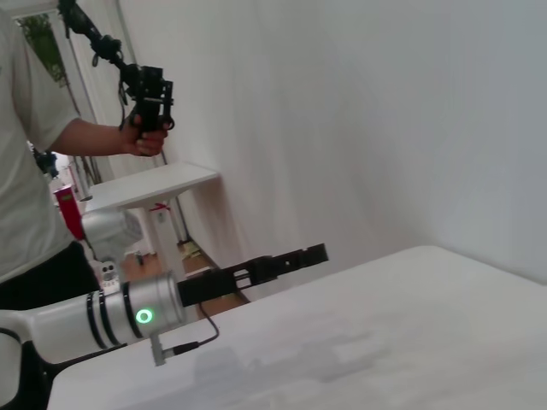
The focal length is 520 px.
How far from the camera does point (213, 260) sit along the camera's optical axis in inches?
108.97

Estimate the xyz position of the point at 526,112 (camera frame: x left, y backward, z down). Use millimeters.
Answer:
(-272, -576, -104)

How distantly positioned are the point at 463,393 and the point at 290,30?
2.570 ft

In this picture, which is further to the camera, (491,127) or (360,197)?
(360,197)

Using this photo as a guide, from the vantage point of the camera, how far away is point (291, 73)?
3.590 feet

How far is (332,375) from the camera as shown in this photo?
21.46 inches

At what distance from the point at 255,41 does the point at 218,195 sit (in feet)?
3.13

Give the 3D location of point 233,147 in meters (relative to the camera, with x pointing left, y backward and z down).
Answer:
(0.148, -1.667, -0.191)

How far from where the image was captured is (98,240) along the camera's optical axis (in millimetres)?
447

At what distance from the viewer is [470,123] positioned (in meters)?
0.66

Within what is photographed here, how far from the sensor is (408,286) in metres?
0.70

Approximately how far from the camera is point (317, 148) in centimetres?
108.9

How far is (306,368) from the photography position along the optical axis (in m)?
0.57

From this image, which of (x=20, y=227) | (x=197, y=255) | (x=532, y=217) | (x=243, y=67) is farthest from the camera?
(x=197, y=255)

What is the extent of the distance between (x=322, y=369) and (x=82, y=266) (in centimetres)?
69.4

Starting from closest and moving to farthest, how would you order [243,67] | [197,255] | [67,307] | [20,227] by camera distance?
[67,307]
[20,227]
[243,67]
[197,255]

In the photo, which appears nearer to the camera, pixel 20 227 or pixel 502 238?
pixel 502 238

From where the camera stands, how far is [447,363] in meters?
0.52

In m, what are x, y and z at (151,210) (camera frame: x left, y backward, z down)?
(0.537, -2.176, 0.017)

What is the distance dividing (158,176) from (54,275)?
131.5 centimetres

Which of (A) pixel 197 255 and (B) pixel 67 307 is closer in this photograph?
(B) pixel 67 307

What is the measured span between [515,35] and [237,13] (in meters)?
0.86

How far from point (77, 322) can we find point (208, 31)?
127.2 cm
